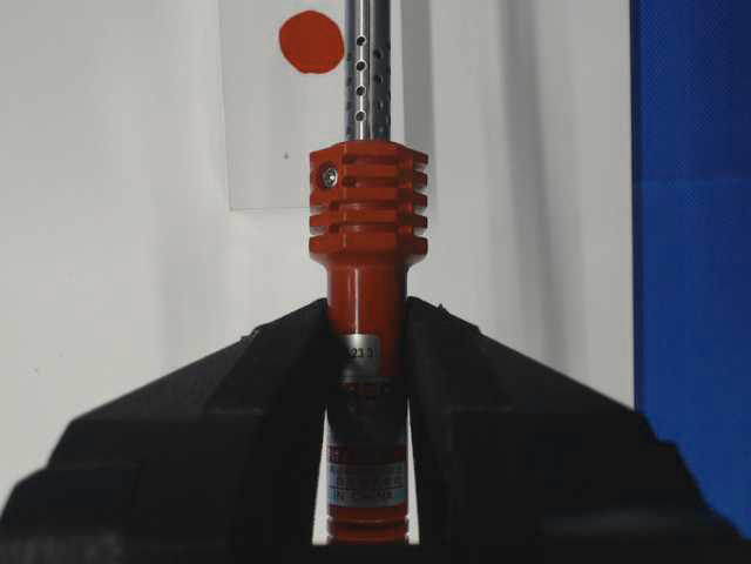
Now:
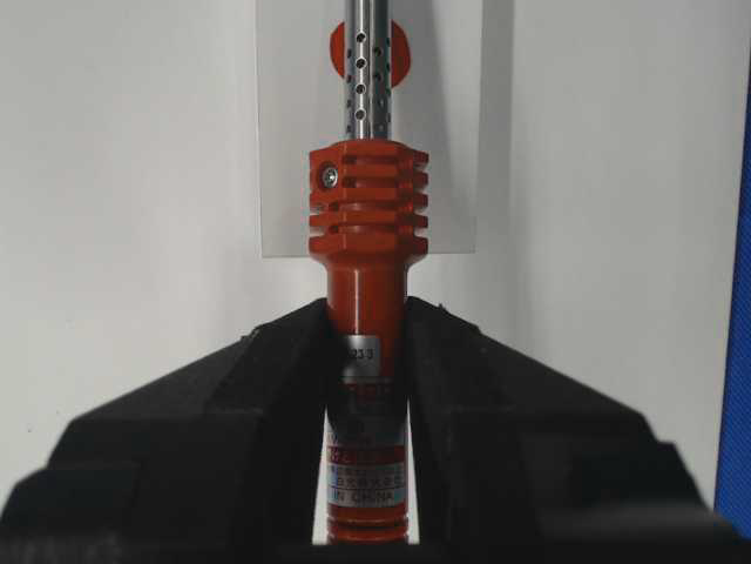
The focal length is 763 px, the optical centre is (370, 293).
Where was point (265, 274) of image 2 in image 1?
[234, 231]
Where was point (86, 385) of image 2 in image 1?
[83, 330]
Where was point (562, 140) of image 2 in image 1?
[477, 115]
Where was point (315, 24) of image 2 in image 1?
[267, 22]
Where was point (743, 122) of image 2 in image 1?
[628, 99]
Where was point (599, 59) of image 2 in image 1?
[503, 49]
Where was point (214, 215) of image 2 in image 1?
[189, 182]
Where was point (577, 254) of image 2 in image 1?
[496, 211]
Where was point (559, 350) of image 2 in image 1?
[486, 294]
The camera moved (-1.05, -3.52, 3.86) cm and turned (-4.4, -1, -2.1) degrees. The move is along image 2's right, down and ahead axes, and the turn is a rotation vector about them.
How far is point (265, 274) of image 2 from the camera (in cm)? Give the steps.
Match in image 1: (234, 231)
Lens distortion: small
Corrected for the turn = (234, 231) rotated by (4.4, 1, 2.1) degrees = (250, 167)
Shift in y = 167 − 274 = -107 px
Pixels from centre = 167 − 293 = -126 px
Depth = (focal length × move down − pixels from centre × move ahead) / shift = (763 × (-3.52) − (-126) × 3.86) / (-107) = (-2685.76 − (-486.36)) / (-107) = -2199.4 / (-107) = 20.6 cm
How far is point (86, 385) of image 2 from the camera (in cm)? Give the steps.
Match in image 1: (83, 330)
Lens distortion: small
Corrected for the turn = (83, 330) rotated by (4.4, 1, 2.1) degrees = (98, 261)
Shift in y = 261 − 385 = -124 px
Pixels from centre = 261 − 293 = -32 px
Depth = (focal length × move down − pixels from centre × move ahead) / shift = (763 × (-3.52) − (-32) × 3.86) / (-124) = (-2685.76 − (-123.52)) / (-124) = -2562.24 / (-124) = 20.7 cm
